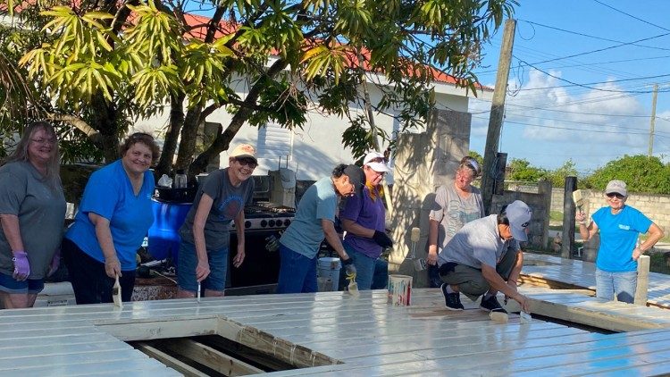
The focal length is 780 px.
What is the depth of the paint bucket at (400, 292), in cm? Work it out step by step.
Endpoints: (400, 274), (400, 305)
True size ≈ 21.4 cm
Size in the image = 305 - 274 = 31 px
Distance from the camera = focal length * true size / size in the image = 780 * 21.4 / 31 = 538.5 cm
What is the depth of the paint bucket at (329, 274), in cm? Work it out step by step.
Endpoints: (329, 257), (329, 291)
True size ≈ 33.5 cm
Size in the image = 291 - 257 = 34 px
Distance from the camera = focal length * true size / size in the image = 780 * 33.5 / 34 = 768.5 cm
